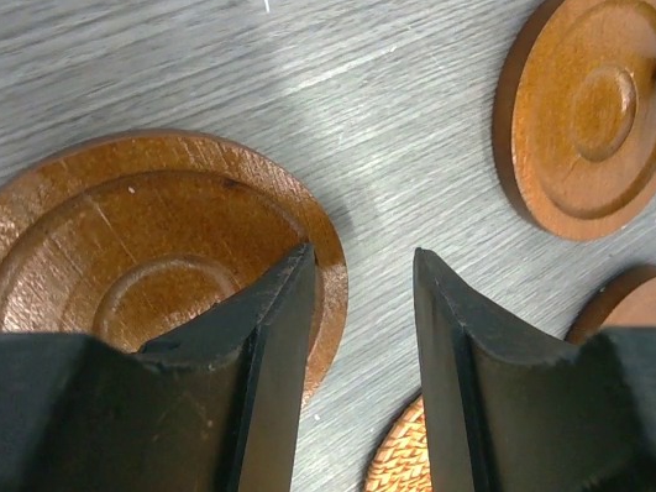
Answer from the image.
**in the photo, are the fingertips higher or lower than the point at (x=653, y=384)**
higher

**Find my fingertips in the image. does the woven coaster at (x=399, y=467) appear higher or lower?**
lower

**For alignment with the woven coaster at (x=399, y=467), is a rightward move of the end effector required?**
yep

